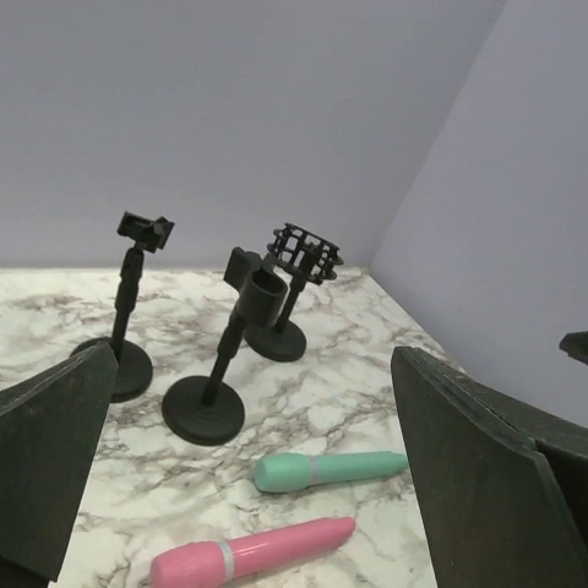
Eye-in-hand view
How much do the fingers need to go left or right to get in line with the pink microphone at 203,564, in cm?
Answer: For the pink microphone at 203,564: 6.0 cm left.
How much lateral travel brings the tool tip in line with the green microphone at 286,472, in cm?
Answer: 1.7 cm right, more or less.
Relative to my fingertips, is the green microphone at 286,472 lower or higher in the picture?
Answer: In the picture, the green microphone at 286,472 appears lower than the fingertips.
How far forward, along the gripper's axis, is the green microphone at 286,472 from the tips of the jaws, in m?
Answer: Approx. 0.121 m.
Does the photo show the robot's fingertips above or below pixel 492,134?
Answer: In the photo, the robot's fingertips are below pixel 492,134.
